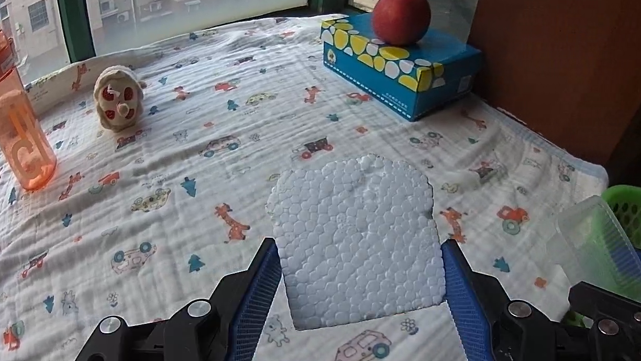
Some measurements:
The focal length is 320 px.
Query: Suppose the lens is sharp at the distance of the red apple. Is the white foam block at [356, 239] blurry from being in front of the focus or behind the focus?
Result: in front of the focus
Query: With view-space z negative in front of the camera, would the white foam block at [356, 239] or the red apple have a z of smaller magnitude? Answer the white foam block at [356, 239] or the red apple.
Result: the white foam block
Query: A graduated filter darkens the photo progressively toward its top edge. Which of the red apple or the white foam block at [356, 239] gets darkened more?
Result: the red apple
